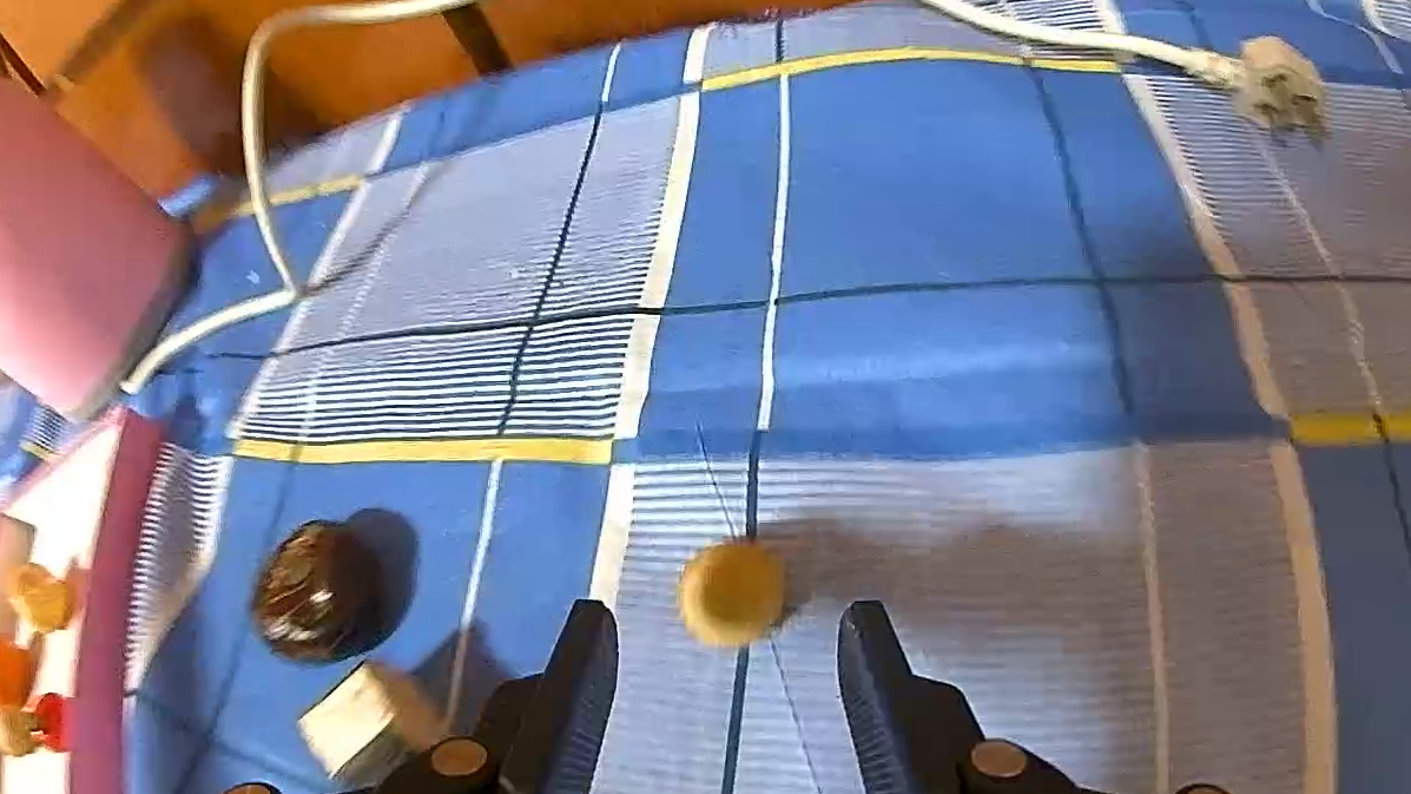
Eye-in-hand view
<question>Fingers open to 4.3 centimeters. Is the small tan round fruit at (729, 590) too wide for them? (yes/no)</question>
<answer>No</answer>
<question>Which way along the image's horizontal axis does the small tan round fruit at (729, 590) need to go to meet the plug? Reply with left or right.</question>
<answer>right</answer>
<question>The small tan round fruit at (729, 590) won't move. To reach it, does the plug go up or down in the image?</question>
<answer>down</answer>
